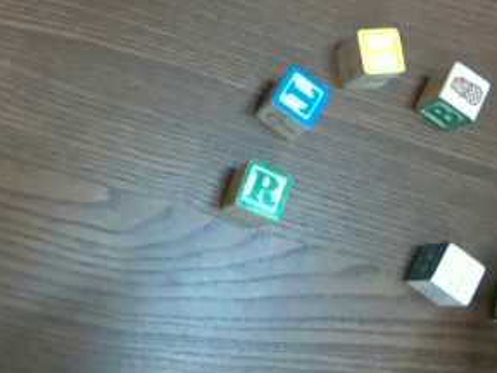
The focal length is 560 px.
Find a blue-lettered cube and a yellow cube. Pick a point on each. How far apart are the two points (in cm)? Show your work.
Blue-lettered cube: at (299, 99), depth ≈ 34.5 cm
Yellow cube: at (371, 52), depth ≈ 36.0 cm
Offset in the image plane ≈ 6.0 cm
Depth offset = 36.0 − 34.5 = 1.5 cm
Total distance = √(offset in the image plane² + depth offset²) = √(6.0² + 1.5²) = 6.2 cm
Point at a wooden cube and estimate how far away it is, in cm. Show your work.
Location: (456, 92)
Edges: (428, 80), (476, 113)
Span in the image = √((476 − 428)² + (113 − 80)²) = 58 px
True span ≈ 4.0 cm
Depth = focal length × true span / span in the image = 560 × 4.0 / 58 = 38.6 cm
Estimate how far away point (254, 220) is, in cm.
34.6
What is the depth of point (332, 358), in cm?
36.3
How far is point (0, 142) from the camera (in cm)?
33.5
